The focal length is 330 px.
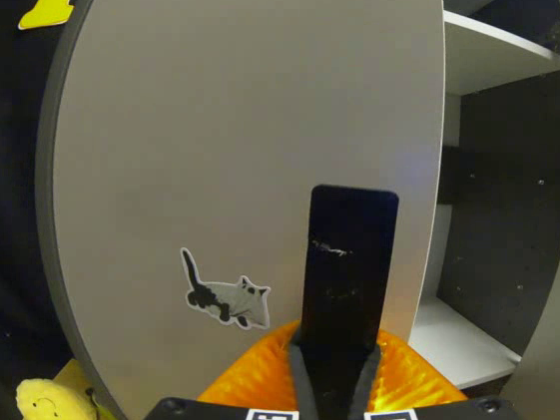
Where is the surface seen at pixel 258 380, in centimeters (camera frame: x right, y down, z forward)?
(-0.9, 6.2, 9.0)

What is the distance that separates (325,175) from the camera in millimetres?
137

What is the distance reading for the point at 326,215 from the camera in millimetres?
108

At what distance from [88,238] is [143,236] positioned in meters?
0.037

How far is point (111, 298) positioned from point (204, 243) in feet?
0.237

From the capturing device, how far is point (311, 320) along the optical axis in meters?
0.114

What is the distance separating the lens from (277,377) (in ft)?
0.302

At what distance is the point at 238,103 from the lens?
0.450ft

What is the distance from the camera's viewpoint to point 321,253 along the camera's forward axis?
110 mm

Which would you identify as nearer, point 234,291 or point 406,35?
point 406,35

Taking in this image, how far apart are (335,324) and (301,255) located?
0.166 feet

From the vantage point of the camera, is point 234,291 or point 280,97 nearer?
point 280,97

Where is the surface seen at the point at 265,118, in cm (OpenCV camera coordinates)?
(-0.7, -4.6, 13.7)

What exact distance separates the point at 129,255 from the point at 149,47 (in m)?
0.124

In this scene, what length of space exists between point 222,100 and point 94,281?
135 mm

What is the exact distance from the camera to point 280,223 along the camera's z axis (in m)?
0.153

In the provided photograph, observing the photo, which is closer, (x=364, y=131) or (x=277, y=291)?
(x=364, y=131)

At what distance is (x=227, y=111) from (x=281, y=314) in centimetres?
11.9

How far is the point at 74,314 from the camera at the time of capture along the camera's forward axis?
0.161 meters

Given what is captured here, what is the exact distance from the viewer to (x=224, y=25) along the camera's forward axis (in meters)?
0.135

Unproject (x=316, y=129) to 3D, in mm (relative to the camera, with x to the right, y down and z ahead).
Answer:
(16, -40, 134)
